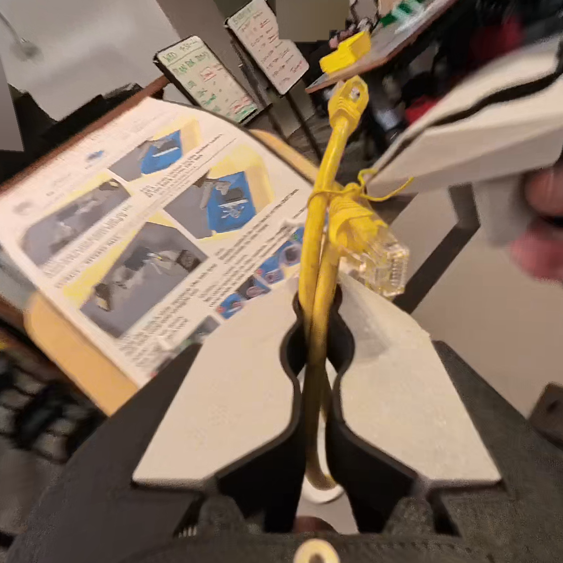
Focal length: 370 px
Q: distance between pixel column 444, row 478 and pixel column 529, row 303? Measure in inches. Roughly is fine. 18 in
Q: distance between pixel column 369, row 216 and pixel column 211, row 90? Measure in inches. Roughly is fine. 60 in
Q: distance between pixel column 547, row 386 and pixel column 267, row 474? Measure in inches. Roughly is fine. 14 in
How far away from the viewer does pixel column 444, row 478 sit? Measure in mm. 58 mm
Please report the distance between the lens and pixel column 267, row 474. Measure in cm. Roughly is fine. 7 cm
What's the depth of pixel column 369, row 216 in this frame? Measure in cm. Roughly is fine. 9 cm
